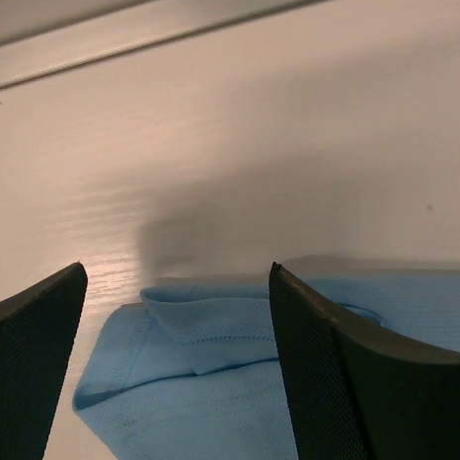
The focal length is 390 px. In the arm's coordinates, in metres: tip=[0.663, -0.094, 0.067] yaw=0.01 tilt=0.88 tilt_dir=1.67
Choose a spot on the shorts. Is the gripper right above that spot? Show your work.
Shorts: at (200, 333)
Going straight down, the gripper lands at: (188, 259)
Offset right in the picture ≈ 0.007 m
Offset up in the picture ≈ -0.036 m
Picture right, in the arm's axes = (cos(yaw), sin(yaw)) = (cos(0.01), sin(0.01)) = (1.000, 0.010)
Picture up, in the arm's axes = (-sin(yaw), cos(yaw)) = (-0.010, 1.000)
Move = offset right * picture right + offset up * picture up = 0.007 * (1.000, 0.010) + (-0.036) * (-0.010, 1.000) = (0.007, -0.036) m
Goal = tip + move = (0.663, -0.094) + (0.007, -0.036) = (0.670, -0.130) m
Length of the move = sqrt(0.007^2 + (-0.036)^2) = 0.037 m
Lined up (within 0.02 m)? 0.037 >= 0.02, so no
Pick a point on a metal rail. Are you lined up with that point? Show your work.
Metal rail: at (72, 55)
Going straight down, the gripper lands at: (188, 259)
Offset right in the picture ≈ -0.060 m
Offset up in the picture ≈ 0.103 m
Picture right, in the arm's axes = (cos(yaw), sin(yaw)) = (cos(0.01), sin(0.01)) = (1.000, 0.010)
Picture up, in the arm's axes = (-sin(yaw), cos(yaw)) = (-0.010, 1.000)
Move = offset right * picture right + offset up * picture up = -0.060 * (1.000, 0.010) + 0.103 * (-0.010, 1.000) = (-0.061, 0.102) m
Goal = tip + move = (0.663, -0.094) + (-0.061, 0.102) = (0.602, 0.008) m
Length of the move = sqrt((-0.061)^2 + 0.102^2) = 0.119 m
Lined up (within 0.02 m)? 0.119 >= 0.02, so no
